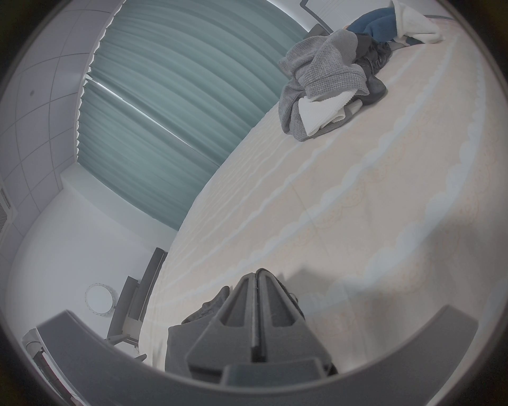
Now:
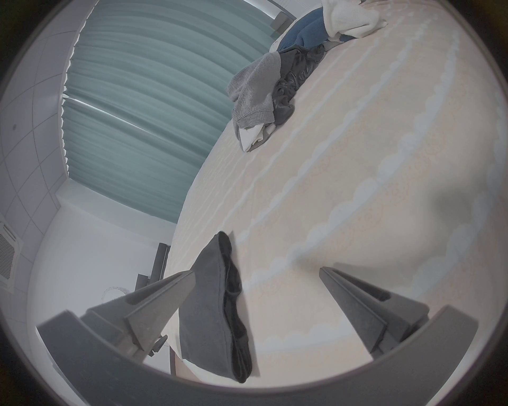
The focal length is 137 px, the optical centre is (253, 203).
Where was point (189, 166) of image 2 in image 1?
[201, 171]
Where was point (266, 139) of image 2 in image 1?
[347, 120]
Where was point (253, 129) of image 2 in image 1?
[336, 98]
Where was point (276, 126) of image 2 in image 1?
[363, 105]
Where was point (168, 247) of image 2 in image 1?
[165, 253]
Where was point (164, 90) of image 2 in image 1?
[188, 87]
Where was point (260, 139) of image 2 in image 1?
[340, 118]
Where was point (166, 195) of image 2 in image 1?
[171, 199]
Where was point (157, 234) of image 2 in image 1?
[155, 238]
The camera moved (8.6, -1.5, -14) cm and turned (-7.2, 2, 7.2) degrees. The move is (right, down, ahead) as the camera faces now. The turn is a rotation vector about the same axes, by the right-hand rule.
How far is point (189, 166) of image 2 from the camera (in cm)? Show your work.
Match in image 1: (201, 171)
Lens distortion: too large to triangulate
Depth ≈ 170.5 cm
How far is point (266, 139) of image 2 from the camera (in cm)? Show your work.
Match in image 1: (347, 120)
Lens distortion: too large to triangulate
Depth ≈ 28.1 cm
